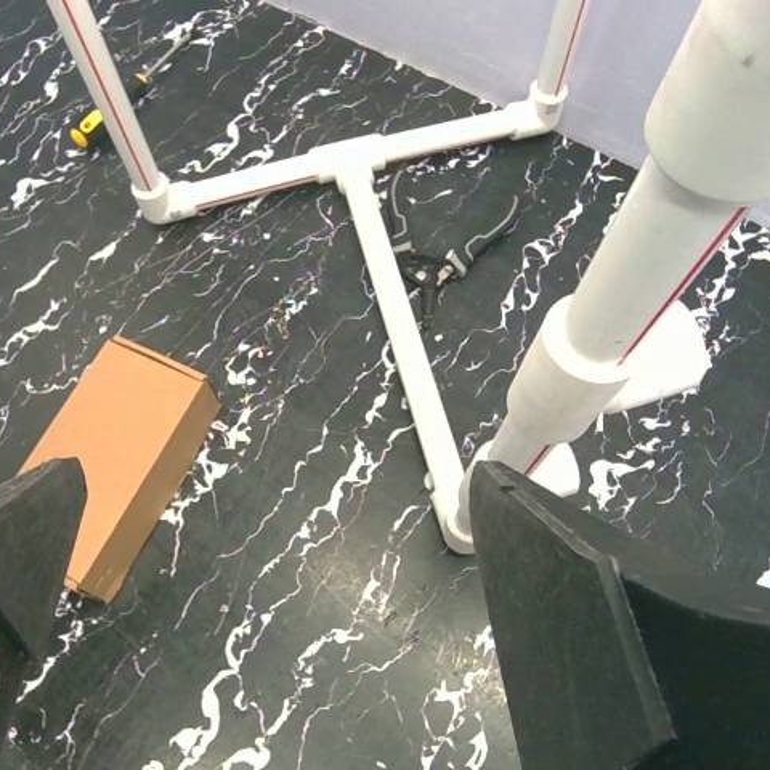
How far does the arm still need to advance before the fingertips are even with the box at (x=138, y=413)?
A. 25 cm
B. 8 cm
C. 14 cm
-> A
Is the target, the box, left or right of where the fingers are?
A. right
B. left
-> B
